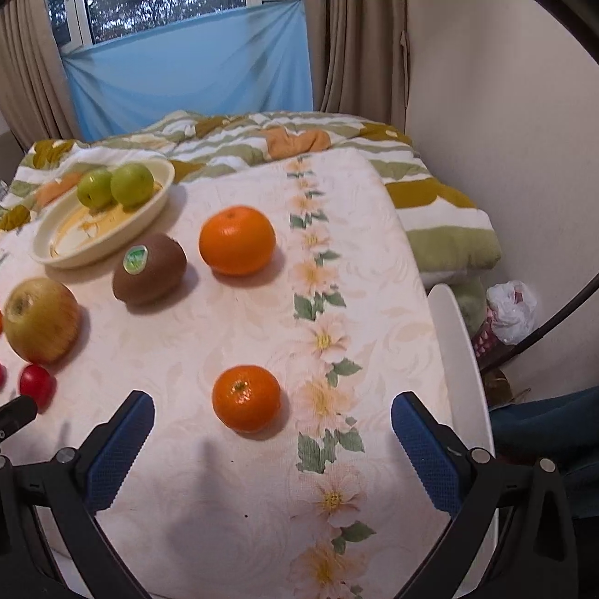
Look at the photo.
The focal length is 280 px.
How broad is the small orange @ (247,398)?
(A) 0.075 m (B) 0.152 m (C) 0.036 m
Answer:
(C) 0.036 m
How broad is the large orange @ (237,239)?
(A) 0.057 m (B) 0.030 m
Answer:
(A) 0.057 m
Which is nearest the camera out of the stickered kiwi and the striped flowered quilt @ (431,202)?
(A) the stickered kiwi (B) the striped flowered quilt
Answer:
(A) the stickered kiwi
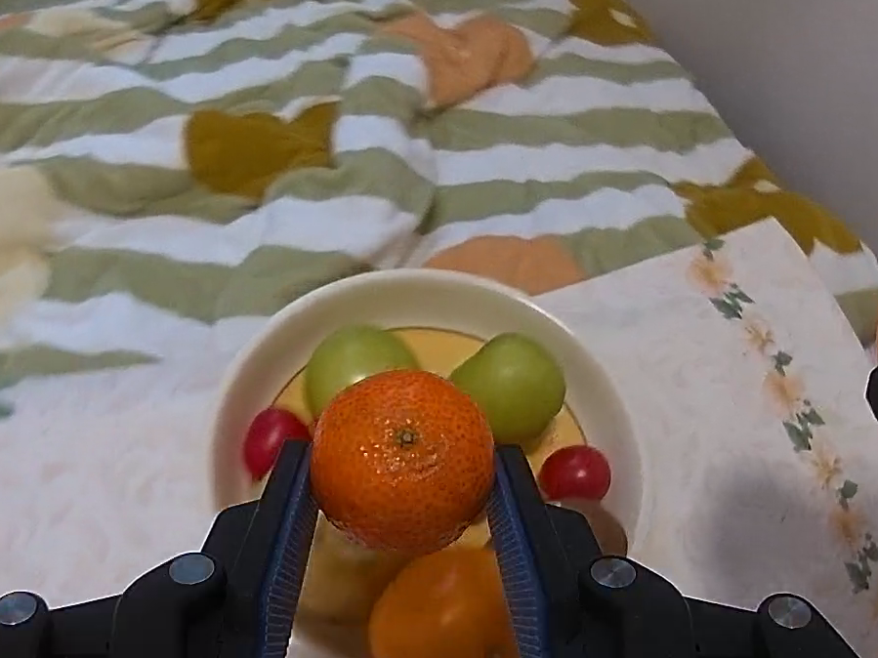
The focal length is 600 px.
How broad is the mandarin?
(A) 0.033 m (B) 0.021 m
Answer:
(A) 0.033 m
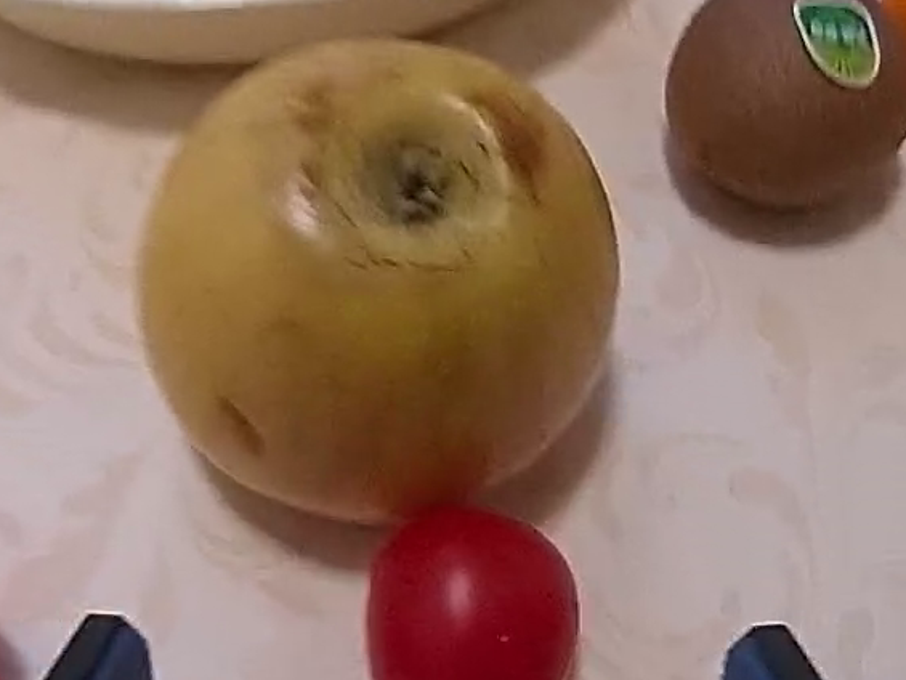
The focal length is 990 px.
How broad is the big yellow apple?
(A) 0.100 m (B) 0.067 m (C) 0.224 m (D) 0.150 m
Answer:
(B) 0.067 m
